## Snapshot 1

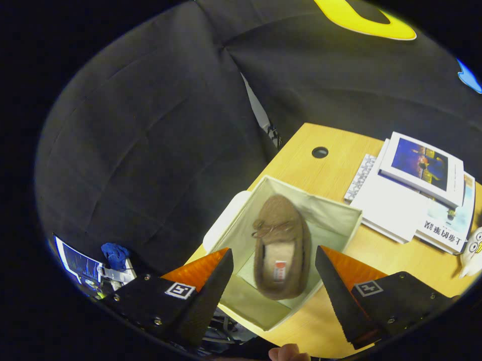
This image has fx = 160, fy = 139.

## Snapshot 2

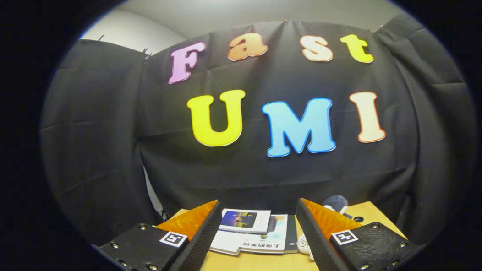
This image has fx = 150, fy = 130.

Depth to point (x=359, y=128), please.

around 59.7 cm

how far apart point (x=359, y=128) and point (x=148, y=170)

around 144.3 cm

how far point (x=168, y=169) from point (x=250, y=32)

around 118.0 cm

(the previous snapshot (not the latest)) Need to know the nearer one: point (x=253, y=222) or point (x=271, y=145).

point (x=253, y=222)

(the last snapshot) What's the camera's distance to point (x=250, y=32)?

around 76.3 cm

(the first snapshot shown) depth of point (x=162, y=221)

around 82.0 cm

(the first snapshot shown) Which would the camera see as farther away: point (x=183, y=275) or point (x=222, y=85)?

point (x=222, y=85)

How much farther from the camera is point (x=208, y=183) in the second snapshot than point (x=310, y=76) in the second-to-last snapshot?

37.2 cm

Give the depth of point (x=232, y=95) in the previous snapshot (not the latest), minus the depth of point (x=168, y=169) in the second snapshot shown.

-16.4 cm

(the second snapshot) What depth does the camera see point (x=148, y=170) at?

around 99.3 cm

